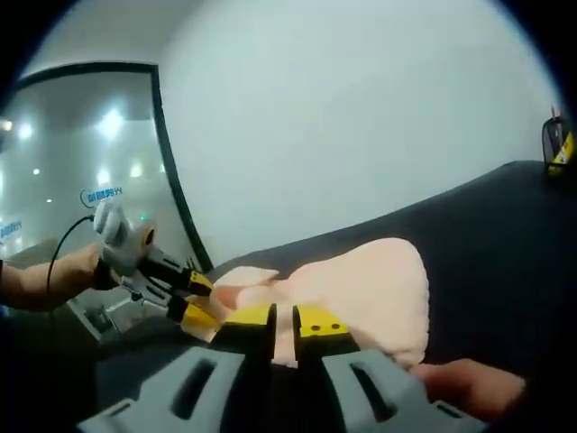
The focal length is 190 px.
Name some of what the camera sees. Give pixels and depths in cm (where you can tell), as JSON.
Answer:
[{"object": "glass wall", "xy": [81, 144]}, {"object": "towel", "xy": [361, 283], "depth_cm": 17.3}]

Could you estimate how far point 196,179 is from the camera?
864 mm

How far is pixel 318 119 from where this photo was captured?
50.9 centimetres

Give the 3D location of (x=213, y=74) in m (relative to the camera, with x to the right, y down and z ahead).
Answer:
(-0.346, -0.652, 0.641)

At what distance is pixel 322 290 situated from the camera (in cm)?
19.8

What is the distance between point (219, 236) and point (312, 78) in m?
0.78

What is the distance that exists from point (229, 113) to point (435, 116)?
716 millimetres

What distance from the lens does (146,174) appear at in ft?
2.54

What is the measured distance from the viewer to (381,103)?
403mm

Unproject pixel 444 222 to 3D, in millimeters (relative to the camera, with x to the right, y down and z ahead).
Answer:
(255, 10, 233)

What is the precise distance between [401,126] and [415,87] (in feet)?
0.43

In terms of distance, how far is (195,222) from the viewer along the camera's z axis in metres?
0.97

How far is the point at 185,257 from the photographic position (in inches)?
33.79

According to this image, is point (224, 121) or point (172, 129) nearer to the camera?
point (224, 121)

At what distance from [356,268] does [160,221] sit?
933 mm

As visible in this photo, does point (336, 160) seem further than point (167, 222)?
No

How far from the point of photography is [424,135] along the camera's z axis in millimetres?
372

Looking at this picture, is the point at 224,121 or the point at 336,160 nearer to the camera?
the point at 336,160
